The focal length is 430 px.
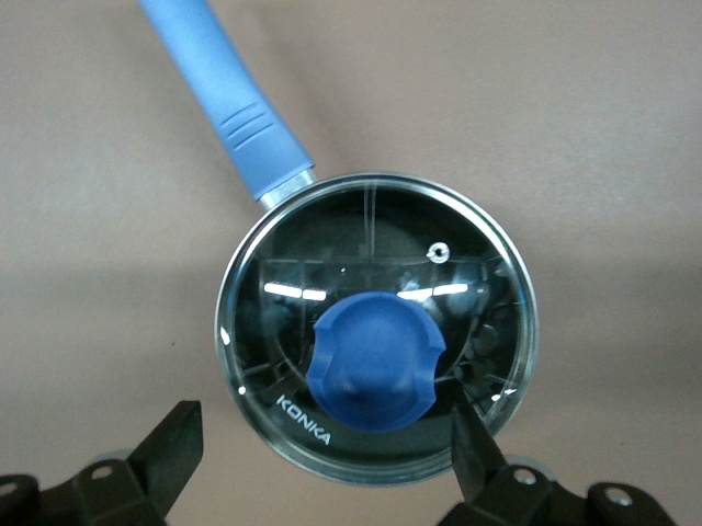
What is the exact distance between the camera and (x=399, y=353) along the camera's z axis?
0.608 ft

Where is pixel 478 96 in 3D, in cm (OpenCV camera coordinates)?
(8.8, -12.1, 29.9)

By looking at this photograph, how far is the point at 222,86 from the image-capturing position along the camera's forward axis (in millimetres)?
209

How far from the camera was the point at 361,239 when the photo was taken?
22.4 centimetres

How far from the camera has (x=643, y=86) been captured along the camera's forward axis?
29.5cm

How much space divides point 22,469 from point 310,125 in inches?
13.64

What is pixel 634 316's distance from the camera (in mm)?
308

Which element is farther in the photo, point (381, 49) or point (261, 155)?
point (381, 49)

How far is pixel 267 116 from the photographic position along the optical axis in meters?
0.218

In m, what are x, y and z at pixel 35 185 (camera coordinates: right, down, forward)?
(-0.236, -0.061, 0.312)

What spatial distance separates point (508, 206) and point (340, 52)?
16.2 centimetres

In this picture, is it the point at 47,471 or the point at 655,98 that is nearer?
the point at 655,98

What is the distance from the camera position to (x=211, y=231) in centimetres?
31.1

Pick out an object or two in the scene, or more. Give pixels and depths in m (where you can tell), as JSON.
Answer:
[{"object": "knob", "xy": [375, 359], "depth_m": 0.186}, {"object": "glass lid", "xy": [378, 242]}]

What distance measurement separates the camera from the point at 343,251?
225 millimetres

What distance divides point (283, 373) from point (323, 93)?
195 mm

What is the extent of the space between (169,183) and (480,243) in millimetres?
225

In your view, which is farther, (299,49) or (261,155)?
(299,49)
